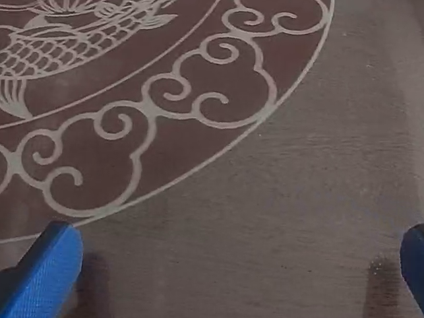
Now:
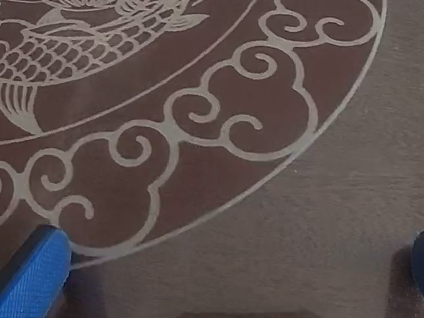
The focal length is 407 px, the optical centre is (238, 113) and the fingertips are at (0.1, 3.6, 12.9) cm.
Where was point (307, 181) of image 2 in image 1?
[270, 142]
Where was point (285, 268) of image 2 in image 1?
[256, 215]
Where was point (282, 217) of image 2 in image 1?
[250, 173]
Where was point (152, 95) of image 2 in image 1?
[131, 81]
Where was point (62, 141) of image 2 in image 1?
[51, 123]
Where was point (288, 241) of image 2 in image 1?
[256, 192]
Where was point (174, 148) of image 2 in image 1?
[152, 122]
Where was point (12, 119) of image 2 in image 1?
[4, 108]
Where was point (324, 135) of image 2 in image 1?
[283, 105]
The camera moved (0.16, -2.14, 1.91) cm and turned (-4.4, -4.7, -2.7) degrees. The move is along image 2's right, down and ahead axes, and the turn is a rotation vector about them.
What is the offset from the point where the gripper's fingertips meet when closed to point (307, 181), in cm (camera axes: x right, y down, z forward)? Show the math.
Same point in image 1: (270, 142)
Lens distortion: small
With the camera's turn undone = (270, 142) rotated by (4.4, 4.7, 2.7) degrees = (303, 113)
Shift in y = 113 - 181 = -68 px
Pixels from centre = 113 - 113 = 0 px
Depth = (focal length * move down - pixels from centre * move ahead) / shift = (407 * (-2.14) - 0 * 1.91) / (-68) = (-870.98 - 0) / (-68) = -870.98 / (-68) = 12.8 cm
Right of the camera = (x - centre x) * depth / focal length = (307 - 238) * 12.8 / 407 = 2.2 cm
Down from the camera = (y - centre y) * depth / focal length = (181 - 113) * 12.8 / 407 = 2.1 cm
Offset = (right, down, depth) - fingertips = (2.2, 2.1, 12.8) - (0.1, 3.6, 12.9) = (2.1, -1.5, -0.1) cm
If I closed now, would that point be between the fingertips? maybe
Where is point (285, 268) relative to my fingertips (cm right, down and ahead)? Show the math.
Same point in image 1: (256, 215)
Lens distortion: significant, but it mostly cancels in the depth
With the camera's turn undone = (256, 215) rotated by (4.4, 4.7, 2.7) degrees = (285, 184)
Shift in y = 184 - 268 = -84 px
Pixels from centre = 184 - 113 = 71 px
Depth = (focal length * move down - pixels from centre * move ahead) / shift = (407 * (-2.14) - 71 * 1.91) / (-84) = (-870.98 - 135.61) / (-84) = -1006.59 / (-84) = 12.0 cm
Right of the camera ≈ 1.5 cm
Down from the camera ≈ 4.8 cm
Offset = (right, down, depth) - fingertips = (1.5, 4.8, 12.0) - (0.1, 3.6, 12.9) = (1.4, 1.2, -0.9) cm
If I closed now, would that point be between the fingertips? yes
